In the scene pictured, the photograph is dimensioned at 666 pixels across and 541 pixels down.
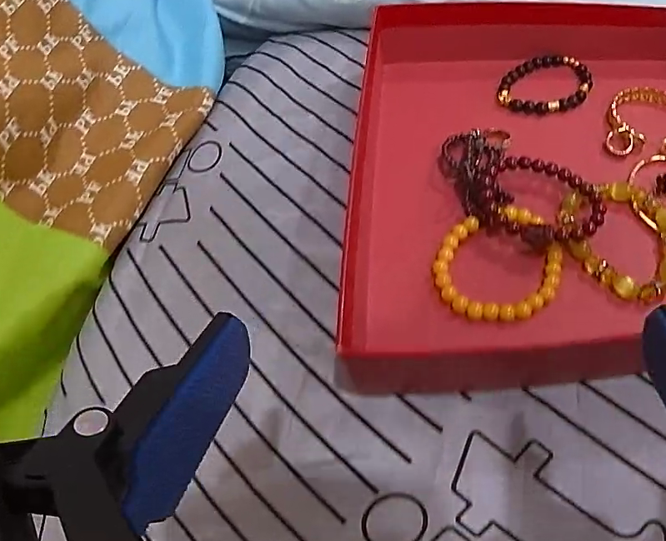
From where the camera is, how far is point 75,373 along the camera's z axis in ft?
0.803

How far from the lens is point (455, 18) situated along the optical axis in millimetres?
298

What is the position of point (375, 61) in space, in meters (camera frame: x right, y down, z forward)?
(0.024, -0.128, 0.297)

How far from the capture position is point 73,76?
29.2cm

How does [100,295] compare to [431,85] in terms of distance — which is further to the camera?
[431,85]

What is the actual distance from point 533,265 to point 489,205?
3.7cm

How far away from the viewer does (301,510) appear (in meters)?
0.196

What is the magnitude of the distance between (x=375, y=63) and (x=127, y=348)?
219 millimetres

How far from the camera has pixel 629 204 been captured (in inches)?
9.46

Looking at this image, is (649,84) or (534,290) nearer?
(534,290)

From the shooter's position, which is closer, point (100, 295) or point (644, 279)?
point (644, 279)

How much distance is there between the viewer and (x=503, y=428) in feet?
0.648

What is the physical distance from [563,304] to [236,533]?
0.580 feet

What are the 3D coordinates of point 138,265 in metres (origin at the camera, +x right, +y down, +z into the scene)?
(-0.110, 0.001, 0.277)

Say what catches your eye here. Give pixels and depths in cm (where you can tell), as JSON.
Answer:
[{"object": "bracelets", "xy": [575, 192]}, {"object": "red tray", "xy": [608, 358], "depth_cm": 17.5}]

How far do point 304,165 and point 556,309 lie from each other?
16.3 cm

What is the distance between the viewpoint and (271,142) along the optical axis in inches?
12.31

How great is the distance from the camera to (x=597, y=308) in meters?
0.214
